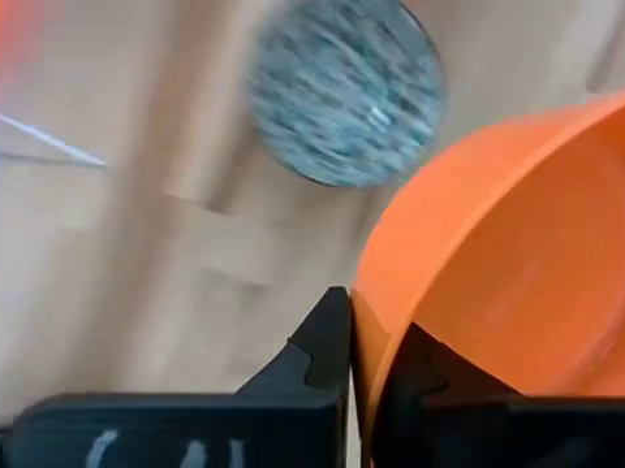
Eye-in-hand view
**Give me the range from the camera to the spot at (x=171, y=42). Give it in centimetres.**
Around 29.1 cm

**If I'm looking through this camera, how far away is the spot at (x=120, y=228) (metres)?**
Around 0.305 m

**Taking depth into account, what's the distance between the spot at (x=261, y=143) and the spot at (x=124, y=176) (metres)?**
Around 0.099 m

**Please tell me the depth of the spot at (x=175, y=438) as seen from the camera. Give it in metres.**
Around 0.035 m

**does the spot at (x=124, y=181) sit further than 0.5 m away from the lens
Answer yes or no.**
No

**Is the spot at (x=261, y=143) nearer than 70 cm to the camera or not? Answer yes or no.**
Yes

